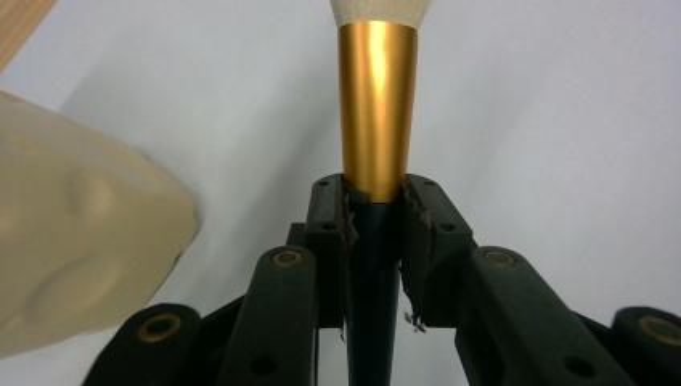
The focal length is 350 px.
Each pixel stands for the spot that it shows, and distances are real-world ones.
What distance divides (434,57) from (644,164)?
0.380 ft

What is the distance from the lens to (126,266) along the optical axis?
147 mm

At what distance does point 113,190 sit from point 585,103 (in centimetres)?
21.9

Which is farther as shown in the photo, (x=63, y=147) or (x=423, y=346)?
(x=423, y=346)

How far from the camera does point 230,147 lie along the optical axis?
0.658 ft

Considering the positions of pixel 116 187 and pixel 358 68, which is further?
pixel 116 187

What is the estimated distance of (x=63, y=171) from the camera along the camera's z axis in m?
0.11

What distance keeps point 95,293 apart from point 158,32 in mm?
165

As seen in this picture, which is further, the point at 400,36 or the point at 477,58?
the point at 477,58

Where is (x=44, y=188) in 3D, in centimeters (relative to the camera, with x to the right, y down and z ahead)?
(-8.8, -0.1, 10.2)

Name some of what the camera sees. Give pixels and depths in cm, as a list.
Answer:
- dark handle (373, 272): 9.3 cm
- gold ferrule (378, 103): 7.8 cm

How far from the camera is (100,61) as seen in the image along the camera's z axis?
0.22 m

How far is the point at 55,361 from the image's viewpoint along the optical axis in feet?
0.64

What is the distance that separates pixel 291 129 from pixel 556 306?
162 millimetres

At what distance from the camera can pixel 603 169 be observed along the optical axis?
0.17 meters

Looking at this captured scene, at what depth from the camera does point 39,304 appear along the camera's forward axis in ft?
0.39

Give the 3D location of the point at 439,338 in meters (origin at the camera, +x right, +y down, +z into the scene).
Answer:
(0.048, 0.070, 0.168)

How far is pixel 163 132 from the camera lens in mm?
208
